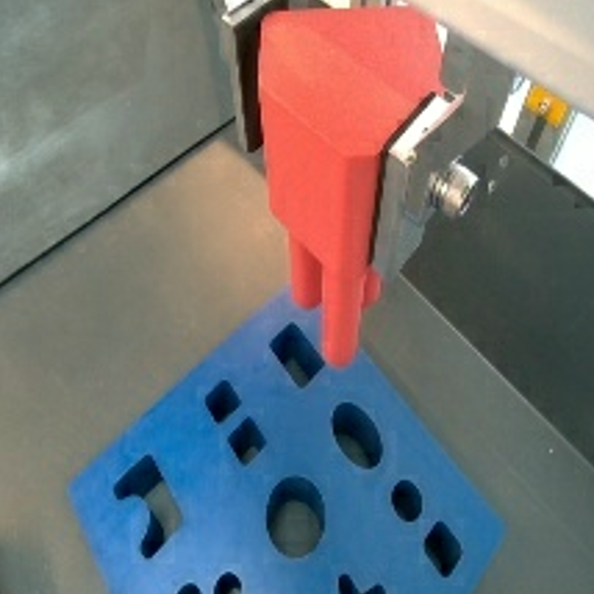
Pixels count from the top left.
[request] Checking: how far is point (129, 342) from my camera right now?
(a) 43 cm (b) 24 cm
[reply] (a)
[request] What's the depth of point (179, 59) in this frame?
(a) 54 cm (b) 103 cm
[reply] (a)
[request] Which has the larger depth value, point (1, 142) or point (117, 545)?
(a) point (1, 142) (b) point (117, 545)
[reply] (a)
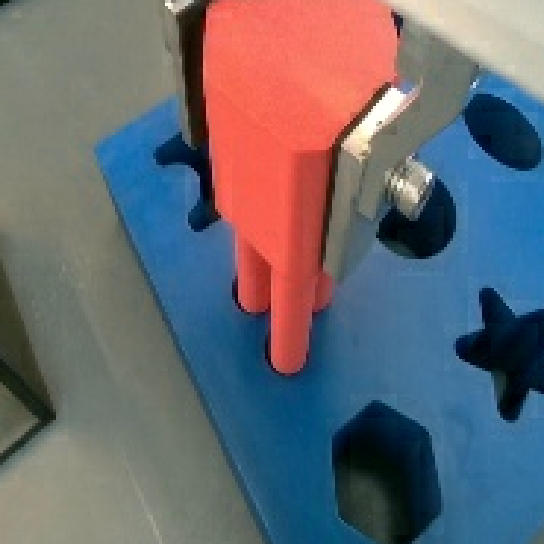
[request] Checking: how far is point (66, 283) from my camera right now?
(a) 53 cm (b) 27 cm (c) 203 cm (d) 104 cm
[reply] (b)
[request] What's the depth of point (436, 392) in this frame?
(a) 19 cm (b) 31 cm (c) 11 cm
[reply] (a)
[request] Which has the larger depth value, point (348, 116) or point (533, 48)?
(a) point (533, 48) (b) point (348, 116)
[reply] (b)
